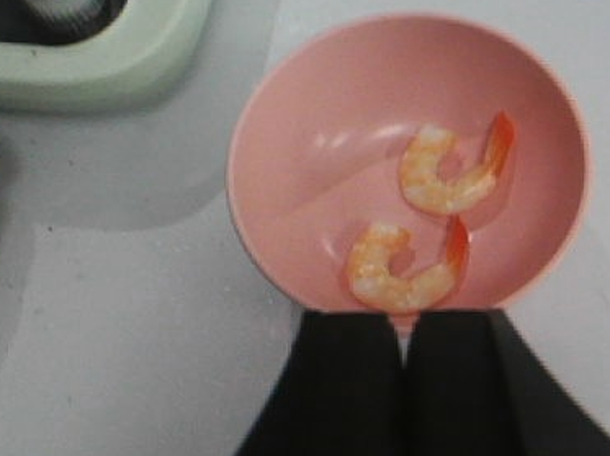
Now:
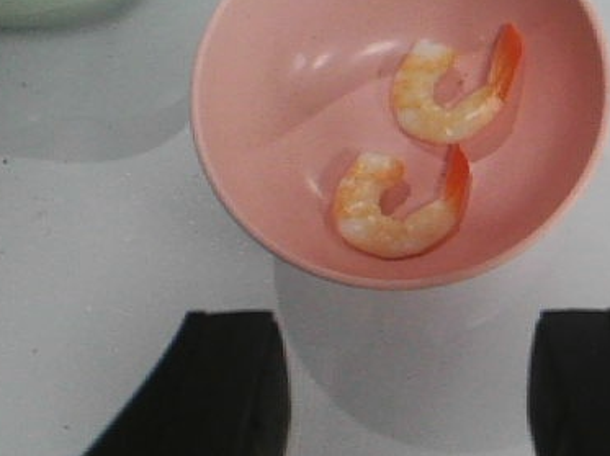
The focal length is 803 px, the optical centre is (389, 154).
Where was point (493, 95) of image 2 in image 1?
[488, 173]
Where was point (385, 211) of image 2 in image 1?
[392, 273]
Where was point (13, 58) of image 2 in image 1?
[63, 139]
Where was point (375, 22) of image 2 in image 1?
[385, 109]
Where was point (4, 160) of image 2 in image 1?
[49, 229]
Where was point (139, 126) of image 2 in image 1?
[173, 200]
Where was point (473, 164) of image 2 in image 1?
[471, 233]
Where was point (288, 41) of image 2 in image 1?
[309, 124]
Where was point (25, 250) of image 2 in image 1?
[65, 310]
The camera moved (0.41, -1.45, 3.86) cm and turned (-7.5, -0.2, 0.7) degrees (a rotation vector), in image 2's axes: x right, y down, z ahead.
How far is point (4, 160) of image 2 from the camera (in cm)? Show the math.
Same point in image 1: (49, 229)
Lens distortion: small
Without the rotation = (49, 229) rotated by (7.5, 0.2, -0.7) degrees = (54, 128)
Shift in x = 54 − 4 = 50 px
Pixels from centre = 54 − 389 = -335 px
Depth = (focal length × move right − pixels from centre × move ahead) ÷ shift = (803 × 0.41 − (-335) × 3.86) ÷ 50 = (329.23 − (-1293.1)) ÷ 50 = 1622.33 ÷ 50 = 32.4 cm
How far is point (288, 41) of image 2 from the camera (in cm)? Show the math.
Same point in image 1: (309, 124)
Lens distortion: small
Without the rotation = (309, 124) rotated by (7.5, 0.2, -0.7) degrees = (310, 19)
Shift in x = 310 − 288 = 22 px
Pixels from centre = 310 − 389 = -79 px
Depth = (focal length × move right − pixels from centre × move ahead) ÷ shift = (803 × 0.41 − (-79) × 3.86) ÷ 22 = (329.23 − (-304.94)) ÷ 22 = 634.17 ÷ 22 = 28.8 cm
